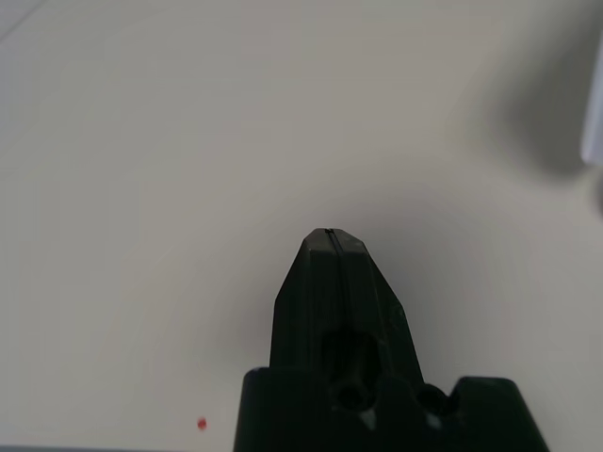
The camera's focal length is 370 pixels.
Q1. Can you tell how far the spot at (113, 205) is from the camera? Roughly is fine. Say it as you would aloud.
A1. Twenty-one centimetres.

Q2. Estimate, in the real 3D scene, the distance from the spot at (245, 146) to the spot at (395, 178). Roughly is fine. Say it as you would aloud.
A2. Eight centimetres.

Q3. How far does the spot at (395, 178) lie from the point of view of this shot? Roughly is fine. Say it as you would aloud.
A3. Sixteen centimetres.

